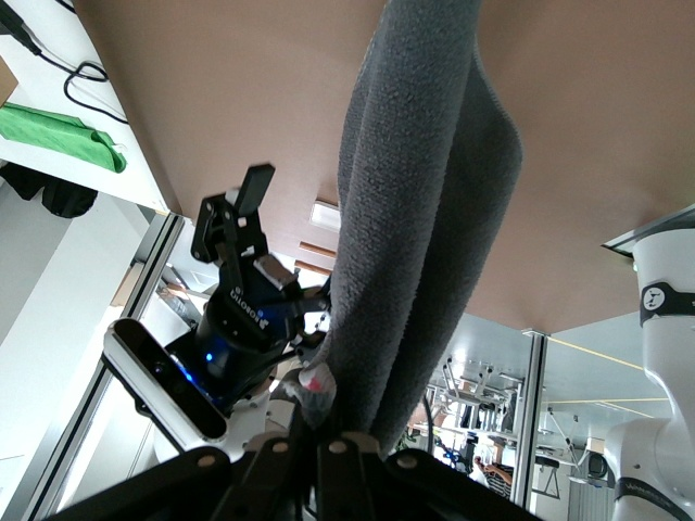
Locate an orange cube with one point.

This image doesn't seem to have an orange cube in it.

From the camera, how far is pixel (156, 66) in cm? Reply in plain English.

That's 64.4 centimetres.

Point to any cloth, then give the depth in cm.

(413, 217), 13.8 centimetres

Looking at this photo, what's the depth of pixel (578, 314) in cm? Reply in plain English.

It's about 106.7 centimetres away.

